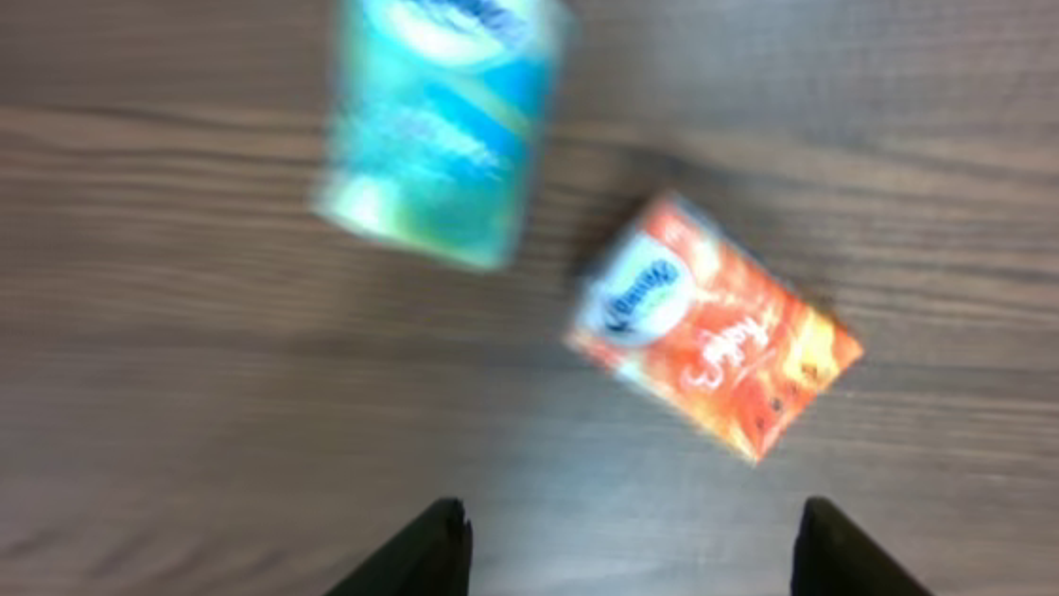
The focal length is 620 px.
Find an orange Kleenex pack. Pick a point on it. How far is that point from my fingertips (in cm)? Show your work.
Where the fingertips would meet: pixel (601, 533), depth ≈ 9.5 cm
Orange Kleenex pack: pixel (700, 330), depth ≈ 17.5 cm
Forward = object depth − fingertip depth = 17.5 − 9.5 = 8.0 cm
Right of the fingertips ≈ 2.7 cm
Down from the fingertips ≈ -3.0 cm
Distance = √(forward² + right² + down²) = √(8.0² + 2.7² + (-3.0)²) = 9.0 cm
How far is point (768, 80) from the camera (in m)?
0.178
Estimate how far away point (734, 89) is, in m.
0.179
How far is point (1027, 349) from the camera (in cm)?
20.4
